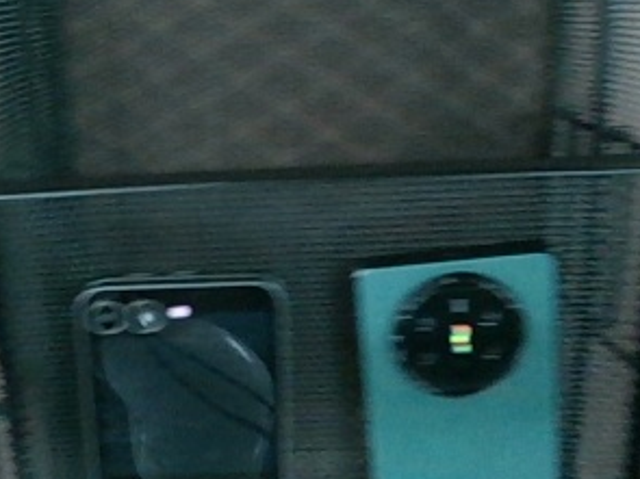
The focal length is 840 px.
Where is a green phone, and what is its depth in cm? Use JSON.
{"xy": [461, 443], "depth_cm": 30.0}
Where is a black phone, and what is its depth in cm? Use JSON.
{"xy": [183, 389], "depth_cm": 30.3}
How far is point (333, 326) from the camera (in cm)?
30.4
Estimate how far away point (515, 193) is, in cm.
28.9
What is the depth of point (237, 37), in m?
0.400
